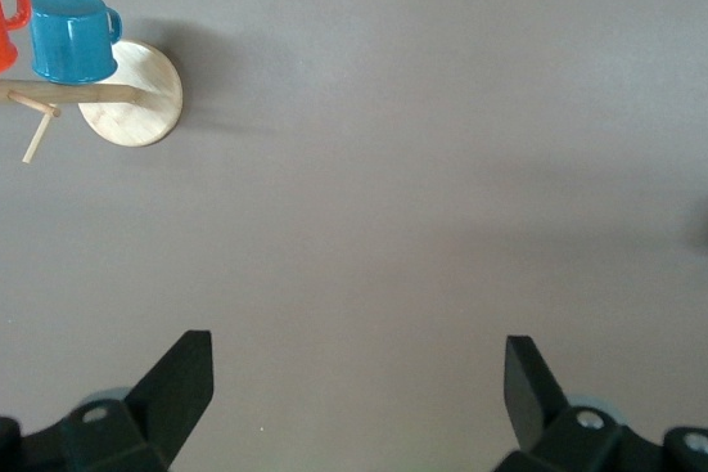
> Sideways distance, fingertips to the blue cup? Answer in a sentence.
Compared with the fingertips, the blue cup sits off to the side by 279 mm left.
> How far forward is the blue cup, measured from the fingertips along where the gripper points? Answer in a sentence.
In the gripper's forward direction, the gap from the tips to the blue cup measures 302 mm.
